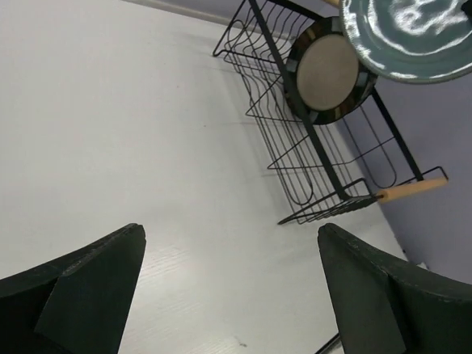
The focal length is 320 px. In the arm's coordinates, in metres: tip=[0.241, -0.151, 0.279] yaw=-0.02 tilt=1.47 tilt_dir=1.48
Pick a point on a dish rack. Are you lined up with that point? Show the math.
Dish rack: at (332, 174)
Going straight down, the gripper lands at: (102, 317)
Error right in the picture ≈ 0.244 m
Error up in the picture ≈ 0.196 m
Picture right, in the arm's axes = (cos(yaw), sin(yaw)) = (cos(-0.02), sin(-0.02)) = (1.000, -0.020)
Picture up, in the arm's axes = (-sin(yaw), cos(yaw)) = (0.020, 1.000)
Move = error right · picture right + error up · picture up = 0.244 · (1.000, -0.020) + 0.196 · (0.020, 1.000) = (0.248, 0.191) m
Target = tip + move = (0.241, -0.151) + (0.248, 0.191) = (0.489, 0.040) m
Length of the move = √(0.248² + 0.191²) = 0.313 m
Lined up (within 0.02 m)? 0.313 ≥ 0.02, so no
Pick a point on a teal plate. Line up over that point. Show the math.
Teal plate: at (413, 36)
Going straight down, the gripper lands at: (102, 317)
Error right in the picture ≈ 0.253 m
Error up in the picture ≈ 0.323 m
Picture right, in the arm's axes = (cos(yaw), sin(yaw)) = (cos(-0.02), sin(-0.02)) = (1.000, -0.020)
Picture up, in the arm's axes = (-sin(yaw), cos(yaw)) = (0.020, 1.000)
Move = error right · picture right + error up · picture up = 0.253 · (1.000, -0.020) + 0.323 · (0.020, 1.000) = (0.259, 0.318) m
Target = tip + move = (0.241, -0.151) + (0.259, 0.318) = (0.500, 0.167) m
Length of the move = √(0.259² + 0.318²) = 0.410 m
Lined up to begin with (within 0.02 m)? 0.410 ≥ 0.02, so no
